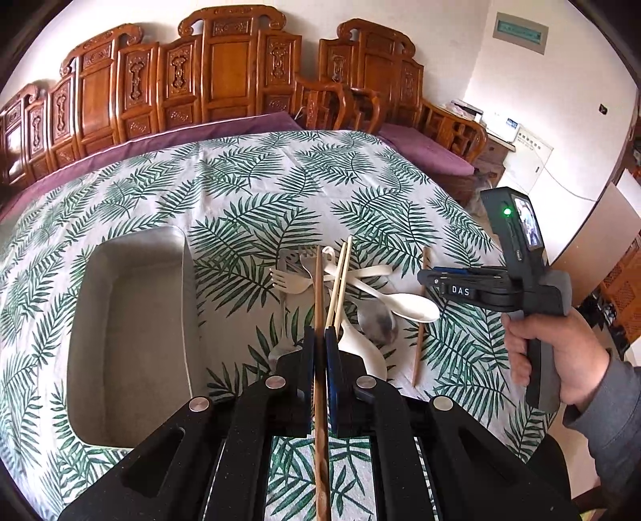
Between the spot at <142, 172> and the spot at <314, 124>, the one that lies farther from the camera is the spot at <314, 124>.
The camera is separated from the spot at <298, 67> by 89 cm.
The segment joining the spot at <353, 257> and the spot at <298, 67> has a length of 116 cm.
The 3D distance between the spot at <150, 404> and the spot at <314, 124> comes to 99 cm.
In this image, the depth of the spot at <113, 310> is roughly 19 cm.
